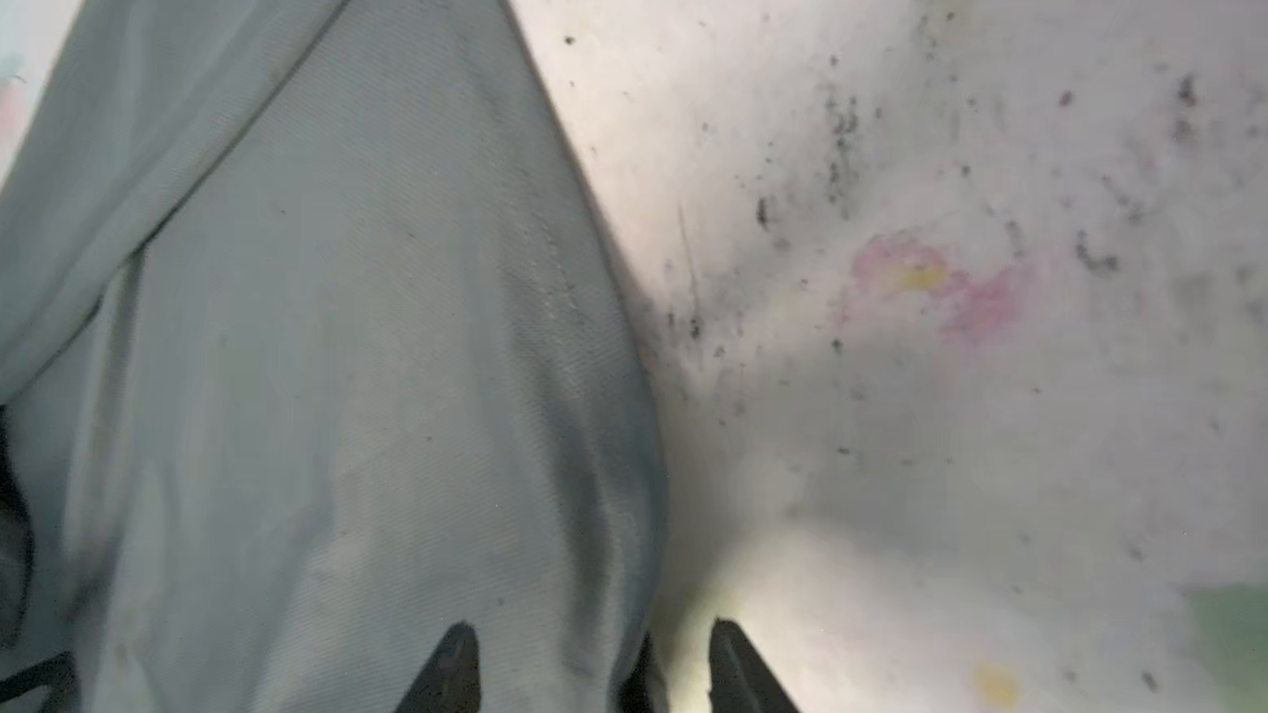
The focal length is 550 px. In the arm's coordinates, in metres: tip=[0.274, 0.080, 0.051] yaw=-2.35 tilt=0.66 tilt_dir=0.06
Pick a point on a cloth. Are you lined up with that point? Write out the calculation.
Cloth: pixel (282, 284)
Spot straight below the gripper: (658, 563)
Offset right in the image: about -0.133 m
Offset up in the image: about 0.063 m
Image right, in the arm's axes = (cos(yaw), sin(yaw)) = (cos(-2.35), sin(-2.35)) = (-0.703, -0.711)
Image up, in the arm's axes = (-sin(yaw), cos(yaw)) = (0.711, -0.703)
Move = offset right * image right + offset up * image up = -0.133 * (-0.703, -0.711) + 0.063 * (0.711, -0.703) = (0.138, 0.050) m
New position = tip + move = (0.274, 0.080) + (0.138, 0.050) = (0.412, 0.130) m
Length of the move = sqrt(0.138^2 + 0.050^2) = 0.147 m
Lined up (within 0.02 m)? 0.147 >= 0.02, so no
